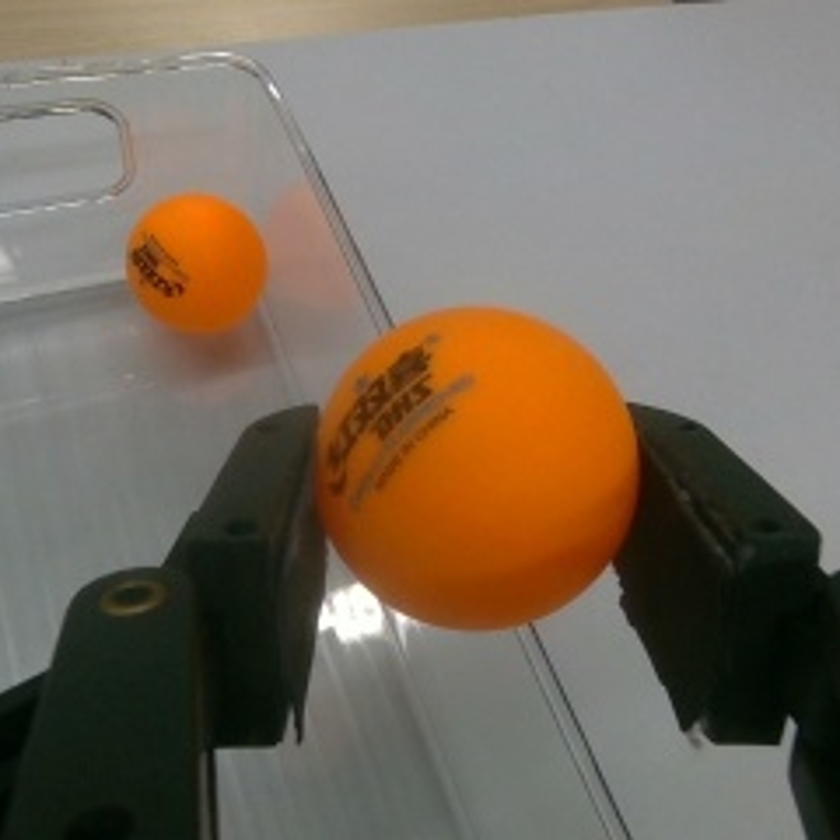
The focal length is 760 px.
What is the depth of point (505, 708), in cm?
20.4
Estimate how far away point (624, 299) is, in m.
0.28
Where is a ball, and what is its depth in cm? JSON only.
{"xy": [474, 495], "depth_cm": 7.2}
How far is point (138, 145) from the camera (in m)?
0.21
